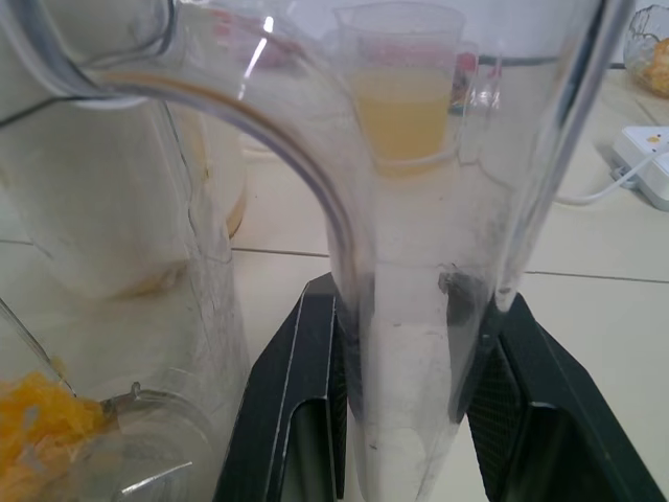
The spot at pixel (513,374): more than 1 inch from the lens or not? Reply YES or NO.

YES.

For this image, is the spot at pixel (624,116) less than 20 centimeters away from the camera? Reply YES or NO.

NO.

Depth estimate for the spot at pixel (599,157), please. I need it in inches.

It's roughly 13.5 inches from the lens.

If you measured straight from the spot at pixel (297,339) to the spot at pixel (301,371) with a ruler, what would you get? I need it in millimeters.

Approximately 6 millimeters.

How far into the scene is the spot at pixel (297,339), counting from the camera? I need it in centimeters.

It's roughly 6.9 centimeters from the lens.

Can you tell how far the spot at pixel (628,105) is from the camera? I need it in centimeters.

42.8 centimeters or so.

